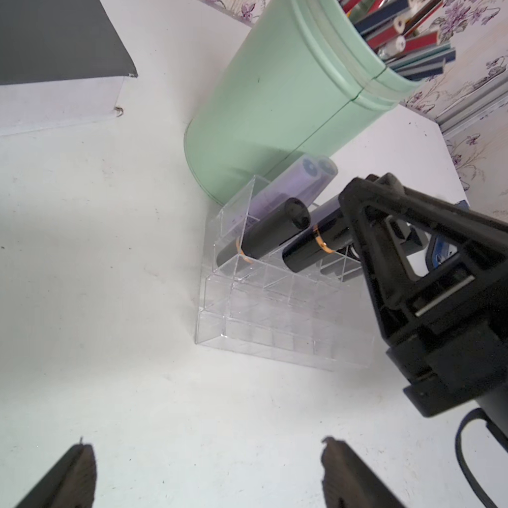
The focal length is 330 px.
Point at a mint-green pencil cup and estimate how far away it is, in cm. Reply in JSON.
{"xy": [307, 84], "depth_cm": 18.9}
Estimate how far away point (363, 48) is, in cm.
16.7
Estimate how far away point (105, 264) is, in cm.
22.5
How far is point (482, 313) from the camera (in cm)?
12.5
